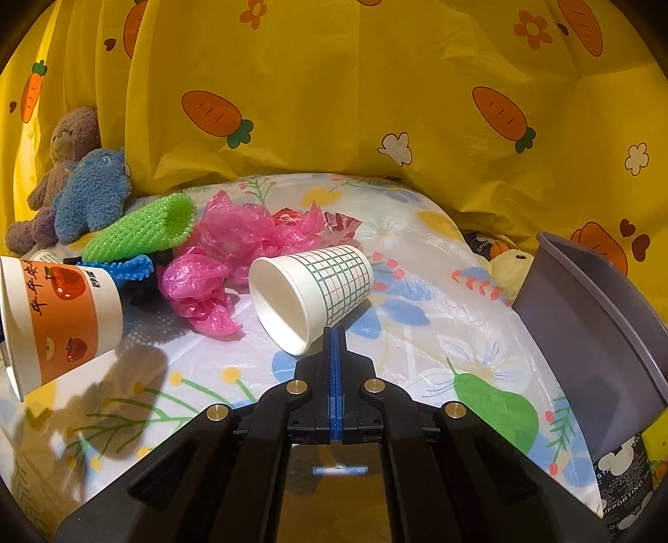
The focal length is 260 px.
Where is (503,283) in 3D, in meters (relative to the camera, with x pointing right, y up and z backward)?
(0.266, -0.015, -0.336)

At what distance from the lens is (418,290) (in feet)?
0.78

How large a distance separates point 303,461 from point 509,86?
2.003 ft

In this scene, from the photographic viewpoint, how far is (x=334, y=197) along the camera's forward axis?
38.0 cm

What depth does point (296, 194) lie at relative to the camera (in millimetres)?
400

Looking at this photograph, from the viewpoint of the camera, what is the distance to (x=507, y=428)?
0.407 feet

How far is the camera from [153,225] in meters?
0.15

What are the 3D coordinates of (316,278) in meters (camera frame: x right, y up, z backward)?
(-0.009, -0.003, -0.155)

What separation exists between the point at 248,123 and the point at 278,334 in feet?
1.38

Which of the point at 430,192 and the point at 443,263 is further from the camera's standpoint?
the point at 430,192

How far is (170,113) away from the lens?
1.119 ft

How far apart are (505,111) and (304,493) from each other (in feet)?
1.98

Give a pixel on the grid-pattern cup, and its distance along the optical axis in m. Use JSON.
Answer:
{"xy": [313, 293], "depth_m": 0.150}

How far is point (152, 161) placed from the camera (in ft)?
1.13

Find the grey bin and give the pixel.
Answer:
[597, 330]

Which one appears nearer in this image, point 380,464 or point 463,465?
point 463,465

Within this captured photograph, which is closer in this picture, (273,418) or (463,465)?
(463,465)

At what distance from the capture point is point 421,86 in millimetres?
329

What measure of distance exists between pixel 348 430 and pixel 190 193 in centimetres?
47.5
